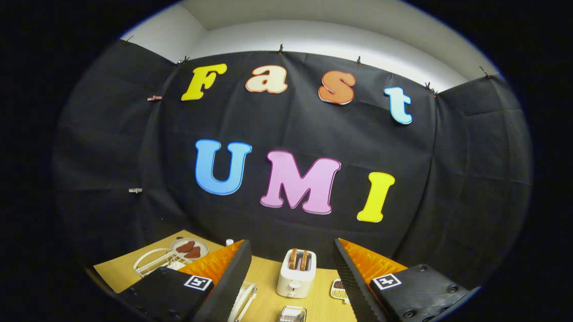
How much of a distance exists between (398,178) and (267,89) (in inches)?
34.23

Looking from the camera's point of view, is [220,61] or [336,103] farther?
[220,61]

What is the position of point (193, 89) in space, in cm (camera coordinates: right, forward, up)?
(-60.0, 86.4, 54.2)

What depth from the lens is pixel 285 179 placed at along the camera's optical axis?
2.554ft

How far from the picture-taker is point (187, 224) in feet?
2.834

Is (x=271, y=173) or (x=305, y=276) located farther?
(x=271, y=173)

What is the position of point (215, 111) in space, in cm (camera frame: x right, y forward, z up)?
(-39.9, 83.8, 32.7)

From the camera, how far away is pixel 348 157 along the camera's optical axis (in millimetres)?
755

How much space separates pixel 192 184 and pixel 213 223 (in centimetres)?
28.1

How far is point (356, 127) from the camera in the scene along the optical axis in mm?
756

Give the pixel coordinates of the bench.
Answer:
[321, 317]

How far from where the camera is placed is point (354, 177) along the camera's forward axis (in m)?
0.748

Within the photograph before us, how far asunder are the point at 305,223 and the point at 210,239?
578mm

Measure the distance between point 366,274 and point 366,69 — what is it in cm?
105.2

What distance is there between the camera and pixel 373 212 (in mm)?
732

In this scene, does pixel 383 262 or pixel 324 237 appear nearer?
pixel 383 262

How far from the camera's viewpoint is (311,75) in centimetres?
78.4

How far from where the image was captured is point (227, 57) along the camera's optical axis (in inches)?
33.62
